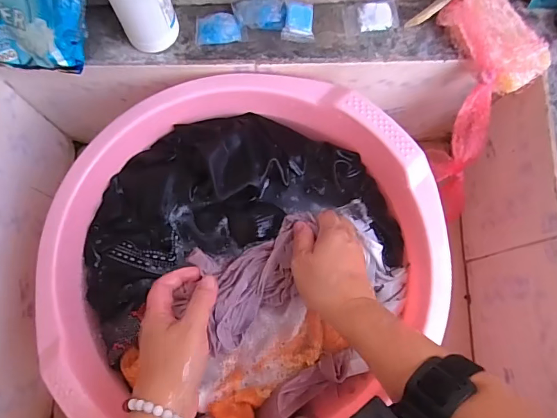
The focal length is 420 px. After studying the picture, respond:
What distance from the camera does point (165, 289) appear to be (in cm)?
39.1

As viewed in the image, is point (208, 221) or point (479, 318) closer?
point (208, 221)

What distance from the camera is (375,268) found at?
0.449m

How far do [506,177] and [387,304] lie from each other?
8.67 inches

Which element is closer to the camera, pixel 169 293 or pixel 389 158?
pixel 169 293

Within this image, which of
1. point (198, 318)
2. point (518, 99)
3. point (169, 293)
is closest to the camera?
point (198, 318)

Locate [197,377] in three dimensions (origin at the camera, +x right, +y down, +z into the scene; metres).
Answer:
(-0.066, 0.137, 0.331)

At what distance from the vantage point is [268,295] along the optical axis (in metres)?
0.442

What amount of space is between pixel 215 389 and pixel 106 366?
0.385 feet

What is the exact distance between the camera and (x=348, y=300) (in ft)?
1.179

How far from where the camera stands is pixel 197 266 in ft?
1.364

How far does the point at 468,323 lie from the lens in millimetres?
577

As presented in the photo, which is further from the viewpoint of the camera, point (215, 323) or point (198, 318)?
point (215, 323)

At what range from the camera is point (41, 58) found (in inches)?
17.16

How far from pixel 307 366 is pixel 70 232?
0.284 meters

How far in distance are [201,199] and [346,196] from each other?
0.164m

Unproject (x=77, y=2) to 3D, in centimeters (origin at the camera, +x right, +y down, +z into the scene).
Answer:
(-19.0, -19.4, 40.6)

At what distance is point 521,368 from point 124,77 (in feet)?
1.789

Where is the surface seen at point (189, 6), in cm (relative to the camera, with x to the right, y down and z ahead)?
(-9.9, -22.4, 48.1)

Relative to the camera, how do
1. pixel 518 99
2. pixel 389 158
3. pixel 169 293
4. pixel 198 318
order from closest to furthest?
1. pixel 198 318
2. pixel 169 293
3. pixel 389 158
4. pixel 518 99

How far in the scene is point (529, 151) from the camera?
47.2 cm

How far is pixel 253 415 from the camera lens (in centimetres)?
41.4

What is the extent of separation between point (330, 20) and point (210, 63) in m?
0.138
